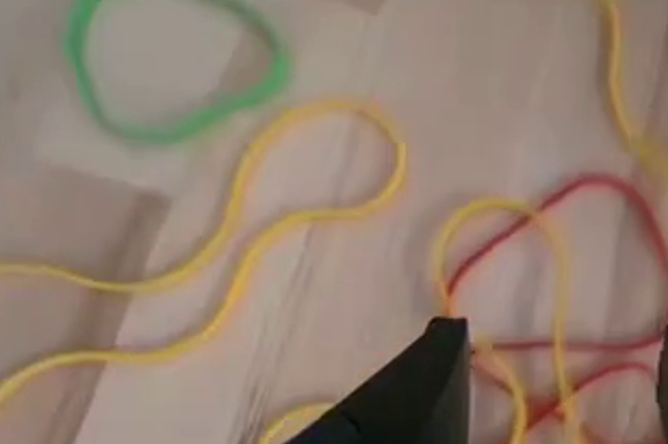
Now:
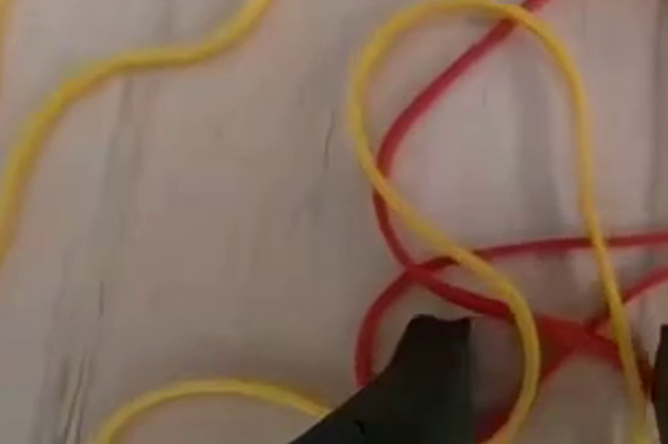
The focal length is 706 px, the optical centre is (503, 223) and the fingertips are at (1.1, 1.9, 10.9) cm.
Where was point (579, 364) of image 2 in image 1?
[549, 422]
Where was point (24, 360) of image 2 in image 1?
[233, 381]
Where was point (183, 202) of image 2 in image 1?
[333, 301]
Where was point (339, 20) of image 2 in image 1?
[435, 203]
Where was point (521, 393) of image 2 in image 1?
[512, 438]
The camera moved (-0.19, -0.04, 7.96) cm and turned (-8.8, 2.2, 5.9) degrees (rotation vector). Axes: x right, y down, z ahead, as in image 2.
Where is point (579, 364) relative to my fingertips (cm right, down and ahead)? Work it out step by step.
In image 1: (549, 422)
Lens distortion: small
Without the rotation = (549, 422) rotated by (8.8, -2.2, -5.9) degrees = (535, 305)
Parallax in y = 305 - 364 = -59 px
Pixels from centre = 305 - 223 = 82 px
Depth = (focal length * move down - pixels from centre * move ahead) / parallax = (706 * (-0.04) - 82 * 7.96) / (-59) = (-28.24 - 652.72) / (-59) = -680.96 / (-59) = 11.5 cm
Right of the camera = (x - centre x) * depth / focal length = (579 - 503) * 11.5 / 706 = 1.2 cm
Down from the camera = (y - centre y) * depth / focal length = (364 - 223) * 11.5 / 706 = 2.3 cm
Offset = (right, down, depth) - fingertips = (1.2, 2.3, 11.5) - (1.1, 1.9, 10.9) = (0.1, 0.4, 0.6) cm
Between the fingers? yes
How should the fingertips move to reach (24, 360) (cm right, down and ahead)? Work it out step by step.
In image 1: (233, 381)
Lens distortion: small
Without the rotation = (233, 381) rotated by (8.8, -2.2, -5.9) degrees = (221, 300)
Parallax in x = 221 - 24 = 197 px
Pixels from centre = 221 - 503 = -282 px
Depth = (focal length * move right - pixels from centre * move ahead) / parallax = (706 * (-0.19) - (-282) * 7.96) / 197 = (-134.14 - (-2244.72)) / 197 = 2110.58 / 197 = 10.7 cm
Right of the camera = (x - centre x) * depth / focal length = (24 - 503) * 10.7 / 706 = -7.3 cm
Down from the camera = (y - centre y) * depth / focal length = (360 - 223) * 10.7 / 706 = 2.1 cm
Offset = (right, down, depth) - fingertips = (-7.3, 2.1, 10.7) - (1.1, 1.9, 10.9) = (-8.4, 0.2, -0.2) cm
Between the fingers? no
